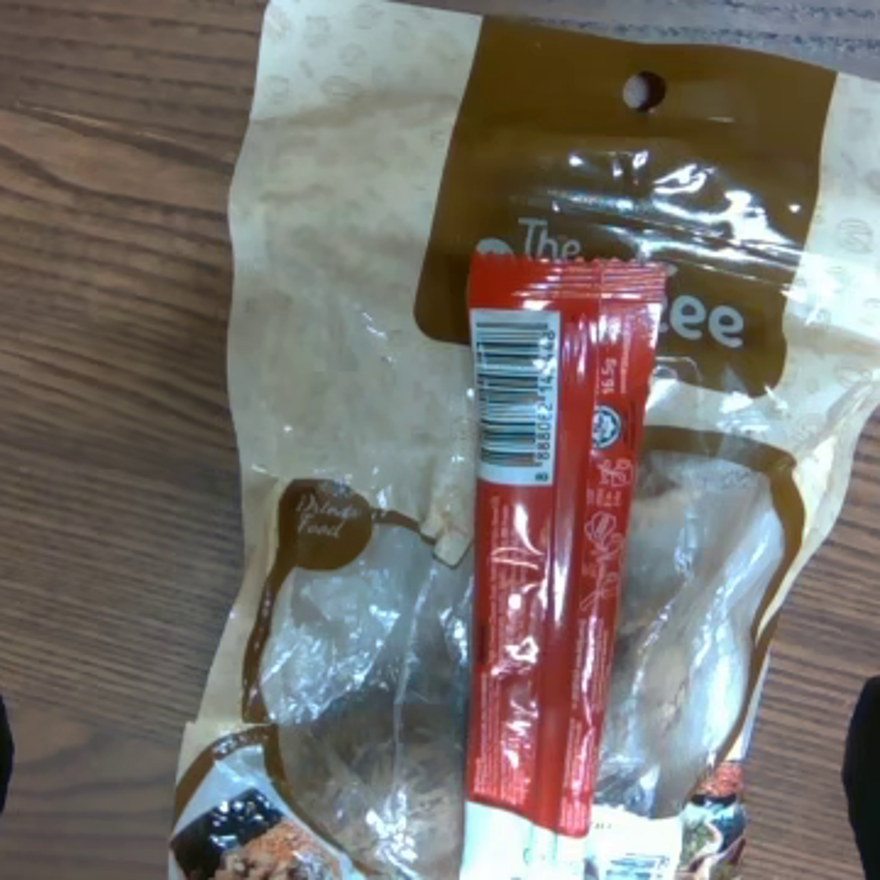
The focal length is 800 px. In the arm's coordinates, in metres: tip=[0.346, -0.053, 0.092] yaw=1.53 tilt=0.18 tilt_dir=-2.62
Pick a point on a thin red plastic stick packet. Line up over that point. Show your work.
Thin red plastic stick packet: at (565, 316)
Going straight down, the gripper lands at: (443, 503)
Error right in the image ≈ 0.021 m
Error up in the image ≈ 0.041 m
Image right, in the arm's axes = (cos(yaw), sin(yaw)) = (cos(1.53), sin(1.53)) = (0.041, 0.999)
Image up, in the arm's axes = (-sin(yaw), cos(yaw)) = (-0.999, 0.041)
Move = error right × image right + error up × image up = 0.021 × (0.041, 0.999) + 0.041 × (-0.999, 0.041) = (-0.040, 0.023) m
Target = tip + move = (0.346, -0.053) + (-0.040, 0.023) = (0.306, -0.030) m
Length of the move = √((-0.040)² + 0.023²) = 0.046 m
Lined up already (within 0.02 m)? 0.046 ≥ 0.02, so no
